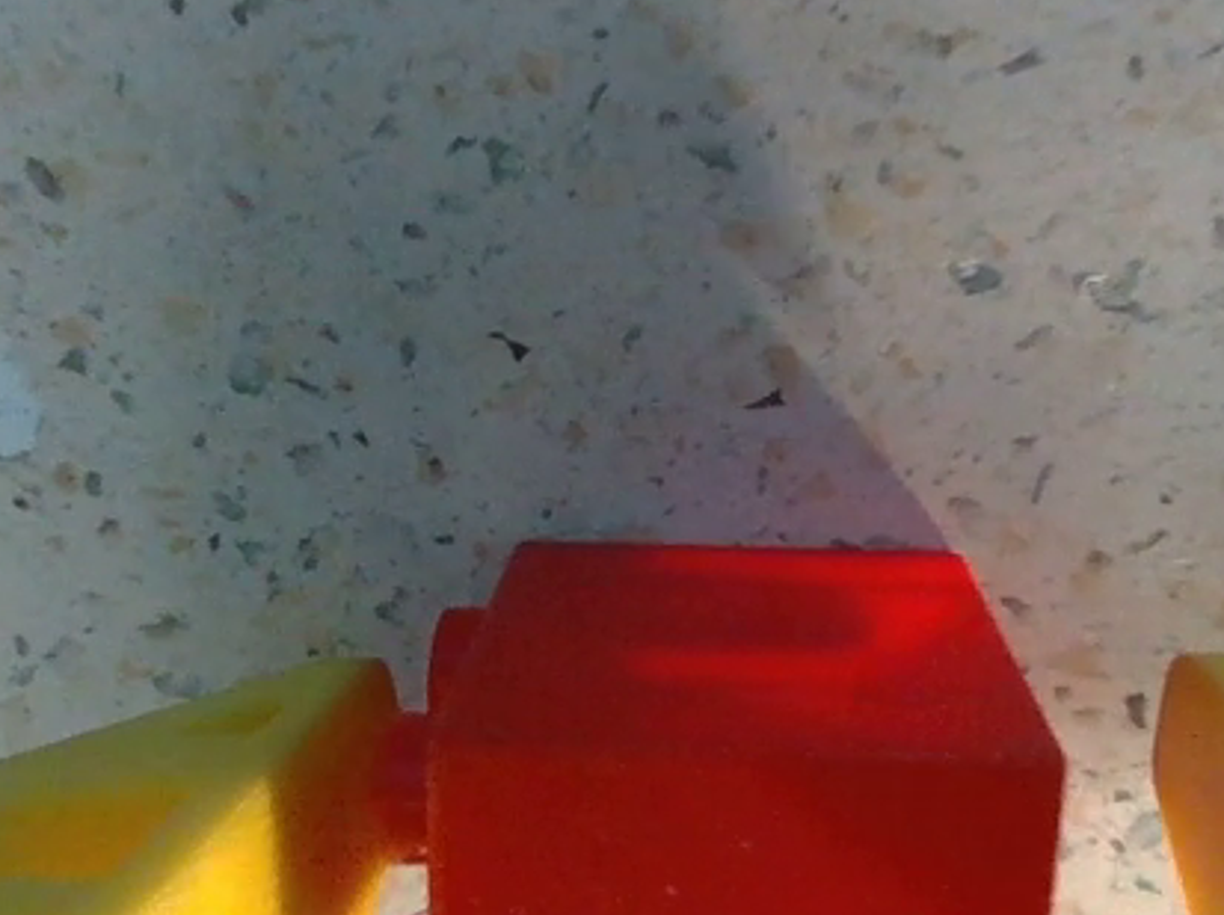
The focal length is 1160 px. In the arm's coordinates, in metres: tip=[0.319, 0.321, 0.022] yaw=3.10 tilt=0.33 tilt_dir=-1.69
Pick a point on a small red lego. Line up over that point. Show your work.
Small red lego: at (733, 753)
Spot straight below the gripper: (780, 720)
Gap right in the picture ≈ -0.003 m
Gap up in the picture ≈ 0.009 m, ignoring height (the point only appears below the landing spot because of the viewpoint)
Picture right, in the arm's axes = (cos(yaw), sin(yaw)) = (cos(3.10), sin(3.10)) = (-0.999, 0.042)
Picture up, in the arm's axes = (-sin(yaw), cos(yaw)) = (-0.042, -0.999)
Move = gap right × picture right + gap up × picture up = -0.003 × (-0.999, 0.042) + 0.009 × (-0.042, -0.999) = (0.003, -0.009) m
Target = tip + move = (0.319, 0.321) + (0.003, -0.009) = (0.322, 0.312) m
Length of the move = √(0.003² + (-0.009)²) = 0.009 m
Lined up before moving (within 0.02 m)? 0.009 < 0.02, so yes
